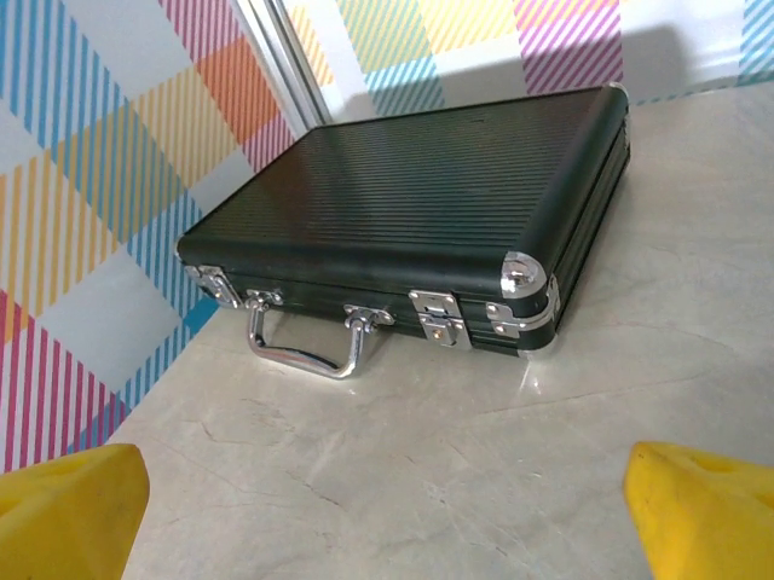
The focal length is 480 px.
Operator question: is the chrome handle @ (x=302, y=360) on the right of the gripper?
nope
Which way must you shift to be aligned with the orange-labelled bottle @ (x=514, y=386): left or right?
not in frame
